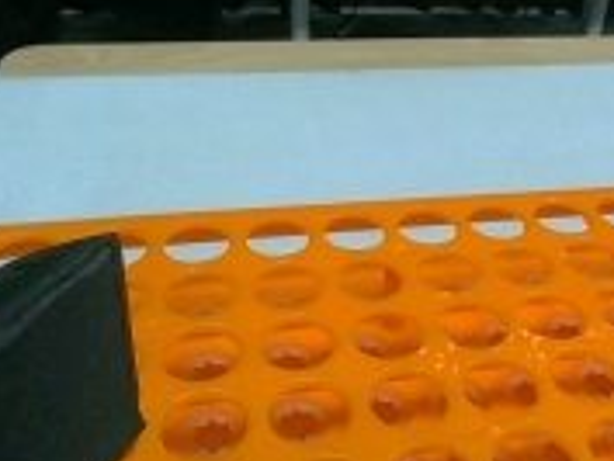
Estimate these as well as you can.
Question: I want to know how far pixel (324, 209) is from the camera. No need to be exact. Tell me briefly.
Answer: I'd say 24 cm.

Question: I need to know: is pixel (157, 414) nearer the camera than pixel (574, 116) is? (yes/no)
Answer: yes

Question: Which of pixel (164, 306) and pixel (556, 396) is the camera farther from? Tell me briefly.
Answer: Pixel (164, 306), it's more distant.

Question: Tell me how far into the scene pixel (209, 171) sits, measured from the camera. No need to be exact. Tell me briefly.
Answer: Maybe 35 cm.

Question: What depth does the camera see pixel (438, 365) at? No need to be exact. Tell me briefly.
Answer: The camera is 18 cm from pixel (438, 365).

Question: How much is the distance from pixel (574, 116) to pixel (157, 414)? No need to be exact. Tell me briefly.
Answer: About 31 cm, straight-line.

